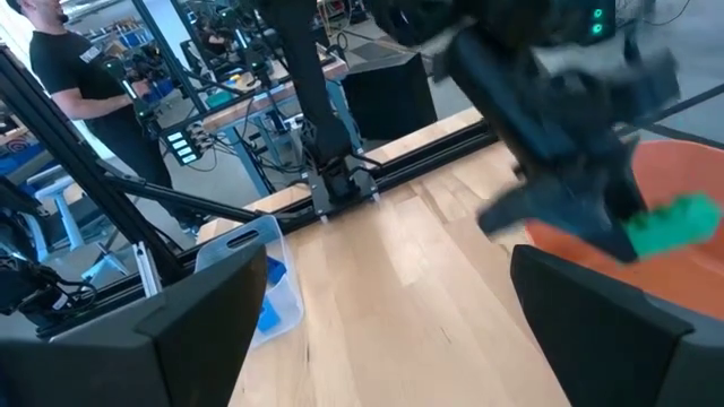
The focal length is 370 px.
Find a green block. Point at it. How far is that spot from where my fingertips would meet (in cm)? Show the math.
Where the fingertips would meet: pixel (396, 262), depth ≈ 10.9 cm
Green block: pixel (680, 224), depth ≈ 23.8 cm
Ahead = object depth − fingertip depth = 23.8 − 10.9 = 12.9 cm
Right of the fingertips ≈ 20.0 cm
Down from the fingertips ≈ -0.3 cm
Distance = √(ahead² + right² + down²) = √(12.9² + 20.0² + (-0.3)²) = 23.8 cm
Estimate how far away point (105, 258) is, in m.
2.420
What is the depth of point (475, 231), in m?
0.527
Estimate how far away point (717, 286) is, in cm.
34.7
